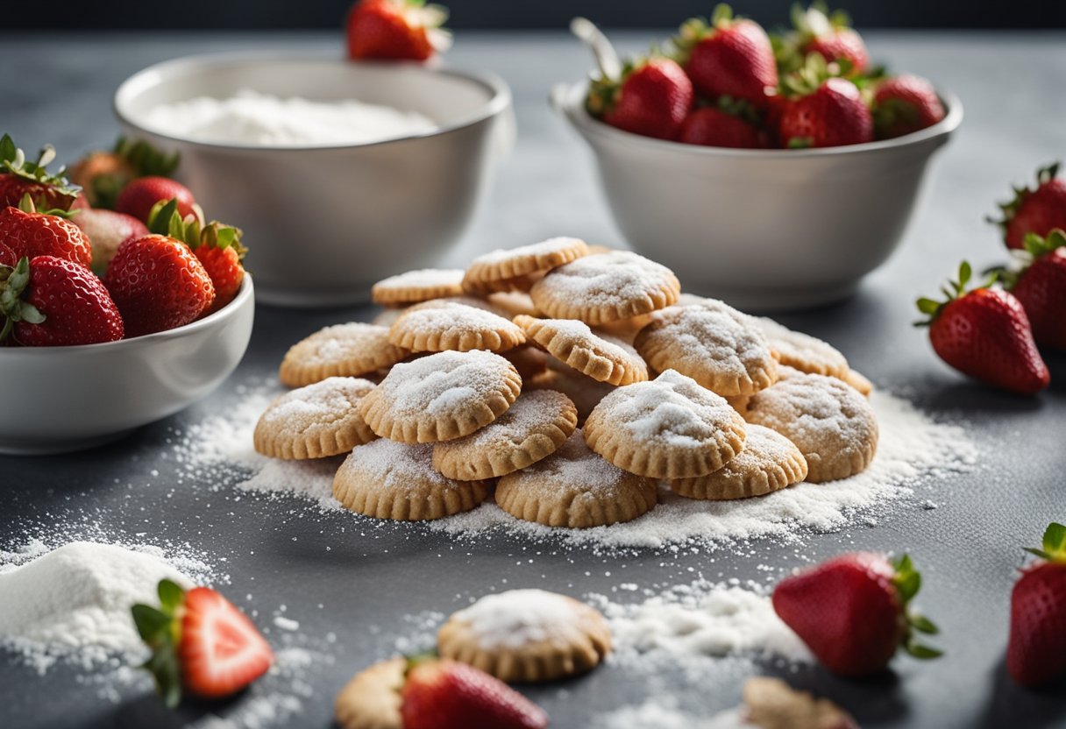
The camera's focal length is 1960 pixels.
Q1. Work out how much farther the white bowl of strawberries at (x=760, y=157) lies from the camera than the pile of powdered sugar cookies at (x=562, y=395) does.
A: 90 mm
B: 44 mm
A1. A: 90 mm

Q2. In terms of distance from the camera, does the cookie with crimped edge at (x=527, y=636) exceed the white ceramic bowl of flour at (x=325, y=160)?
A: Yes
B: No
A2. B: No

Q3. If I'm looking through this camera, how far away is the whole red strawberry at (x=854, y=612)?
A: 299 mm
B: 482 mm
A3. B: 482 mm

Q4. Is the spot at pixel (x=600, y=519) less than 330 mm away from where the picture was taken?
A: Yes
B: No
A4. B: No

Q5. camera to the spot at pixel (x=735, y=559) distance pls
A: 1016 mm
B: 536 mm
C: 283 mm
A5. B: 536 mm

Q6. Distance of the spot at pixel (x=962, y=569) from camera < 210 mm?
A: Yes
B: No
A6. B: No

